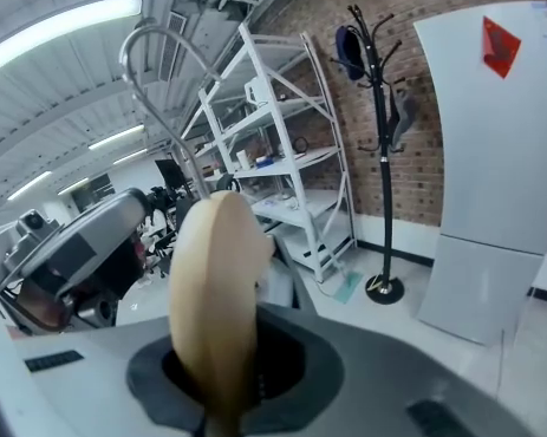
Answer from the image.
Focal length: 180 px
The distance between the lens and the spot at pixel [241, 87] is 4.9 ft.
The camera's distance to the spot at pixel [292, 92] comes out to 5.0 ft.
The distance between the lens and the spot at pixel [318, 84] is 4.2 ft.
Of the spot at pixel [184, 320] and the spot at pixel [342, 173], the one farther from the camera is the spot at pixel [342, 173].
